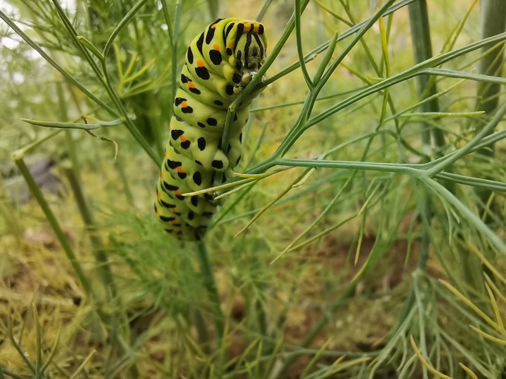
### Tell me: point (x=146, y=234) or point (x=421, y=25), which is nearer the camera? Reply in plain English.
For point (x=146, y=234) versus point (x=421, y=25), closer to the camera is point (x=421, y=25).

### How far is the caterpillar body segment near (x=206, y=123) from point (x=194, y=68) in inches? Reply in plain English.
Point (x=194, y=68) lies at a distance from the caterpillar body segment near (x=206, y=123) of about 0.4 in.

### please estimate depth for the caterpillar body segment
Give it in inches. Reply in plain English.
The range from the camera to the caterpillar body segment is 3.7 in.

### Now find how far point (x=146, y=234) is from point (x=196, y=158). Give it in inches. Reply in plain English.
The straight-line distance between point (x=196, y=158) and point (x=146, y=234) is 1.9 in.

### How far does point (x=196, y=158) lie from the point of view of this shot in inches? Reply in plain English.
In this image, the depth of point (x=196, y=158) is roughly 3.7 in.

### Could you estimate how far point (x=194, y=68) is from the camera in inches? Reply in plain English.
The depth of point (x=194, y=68) is 3.5 in.

